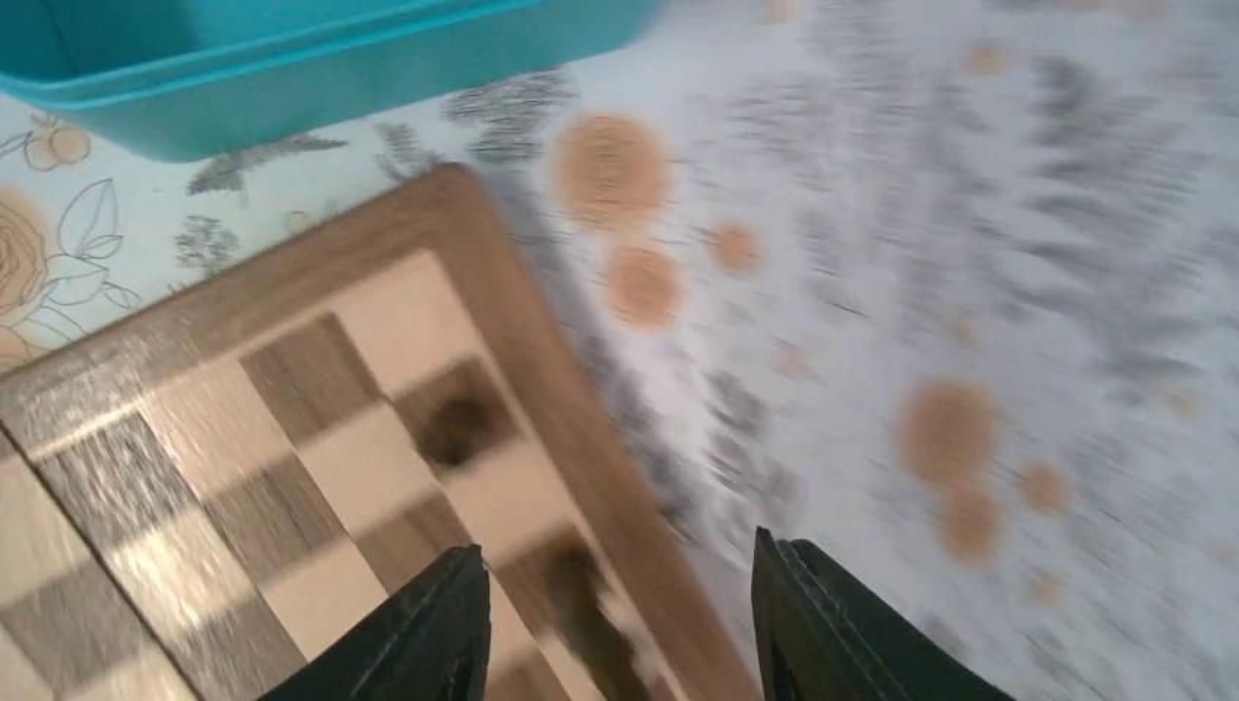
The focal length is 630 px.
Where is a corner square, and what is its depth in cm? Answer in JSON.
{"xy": [307, 371], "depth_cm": 18.3}
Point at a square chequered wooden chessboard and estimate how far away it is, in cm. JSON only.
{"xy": [243, 503], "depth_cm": 18.1}
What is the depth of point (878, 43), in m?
0.241
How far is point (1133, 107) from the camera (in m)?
0.268
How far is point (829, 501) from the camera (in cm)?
24.9
